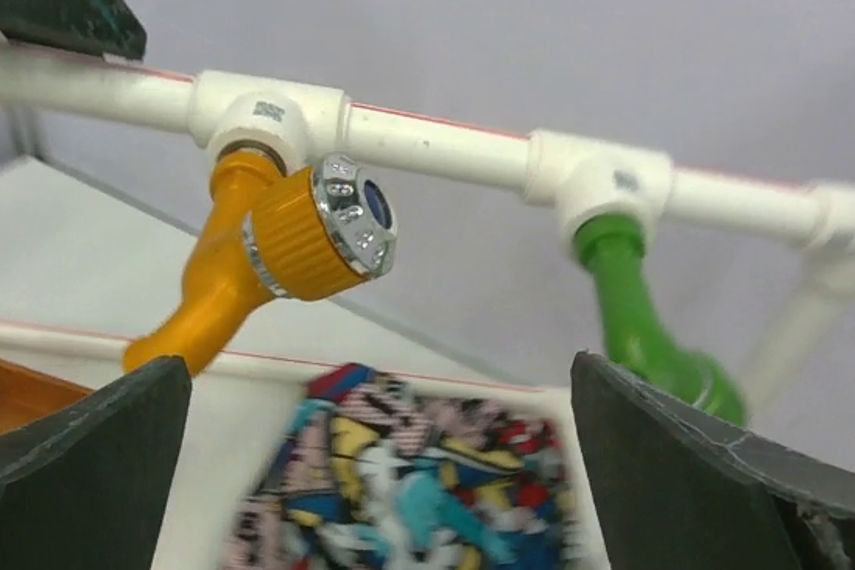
1. With y measured downward from the top of the image, whose center has the higher y number, the orange-yellow faucet at pixel (x=298, y=235) or the green faucet at pixel (x=682, y=371)?
The green faucet.
2. Suppose the photo is turned upside down. Does the green faucet at pixel (x=682, y=371) end up nearer the bottom than the orange-yellow faucet at pixel (x=298, y=235)?
No.
3. If the green faucet at pixel (x=682, y=371) tows the orange-yellow faucet at pixel (x=298, y=235) behind it, which way is the pair heading in the image, right or left?
Right.
4. Would swinging the camera left bring the orange-yellow faucet at pixel (x=298, y=235) closer to the middle of the image?
Yes.
5. A card covers exactly one half of the image, left or right. Which half must it be if the green faucet at pixel (x=682, y=371) is hidden?
Right.
